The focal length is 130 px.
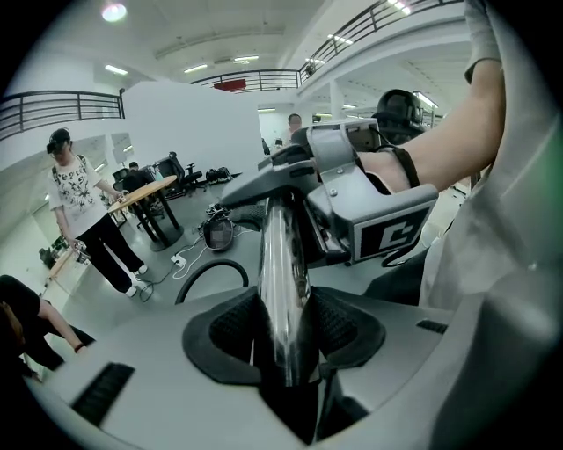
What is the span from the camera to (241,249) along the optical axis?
133.8 centimetres

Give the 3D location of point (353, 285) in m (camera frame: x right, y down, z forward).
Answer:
(0.550, 0.484, 0.898)

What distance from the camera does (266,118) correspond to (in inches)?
188.76

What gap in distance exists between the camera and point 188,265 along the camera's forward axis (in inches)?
46.14

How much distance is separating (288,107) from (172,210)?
5900 millimetres

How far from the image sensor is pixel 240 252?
1295mm

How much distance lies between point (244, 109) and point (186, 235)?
3.466 metres

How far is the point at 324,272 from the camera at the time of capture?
102.8 cm

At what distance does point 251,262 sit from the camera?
3.888 ft

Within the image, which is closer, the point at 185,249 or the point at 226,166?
the point at 185,249

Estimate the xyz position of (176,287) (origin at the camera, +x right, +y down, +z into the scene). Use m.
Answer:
(-0.962, 0.599, 0.957)

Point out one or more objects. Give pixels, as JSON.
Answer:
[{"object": "tube", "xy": [277, 255]}]

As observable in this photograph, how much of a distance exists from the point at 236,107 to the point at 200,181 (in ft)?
7.451

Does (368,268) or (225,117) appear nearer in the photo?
(368,268)

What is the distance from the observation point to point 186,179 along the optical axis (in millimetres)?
2843

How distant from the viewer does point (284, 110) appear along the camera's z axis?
15.662 ft

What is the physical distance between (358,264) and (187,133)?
4.393 m

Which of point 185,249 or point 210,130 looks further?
point 210,130
